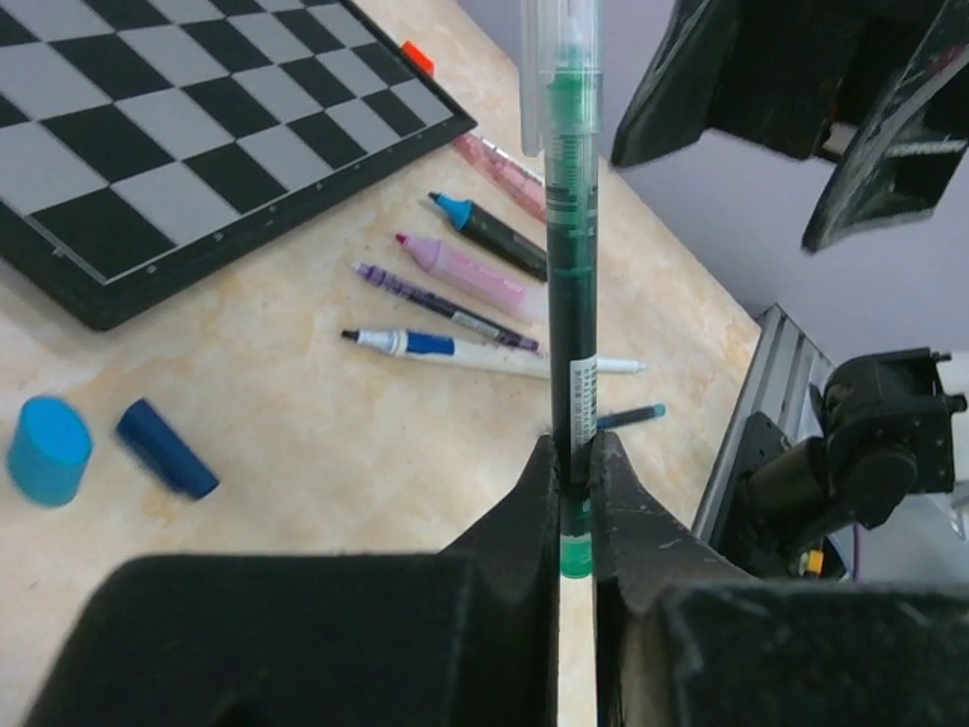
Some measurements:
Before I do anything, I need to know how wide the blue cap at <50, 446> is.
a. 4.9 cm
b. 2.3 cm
b. 2.3 cm
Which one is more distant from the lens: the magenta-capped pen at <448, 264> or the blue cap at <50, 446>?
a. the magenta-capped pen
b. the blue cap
a. the magenta-capped pen
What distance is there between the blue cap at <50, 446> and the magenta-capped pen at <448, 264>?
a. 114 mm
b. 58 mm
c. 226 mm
c. 226 mm
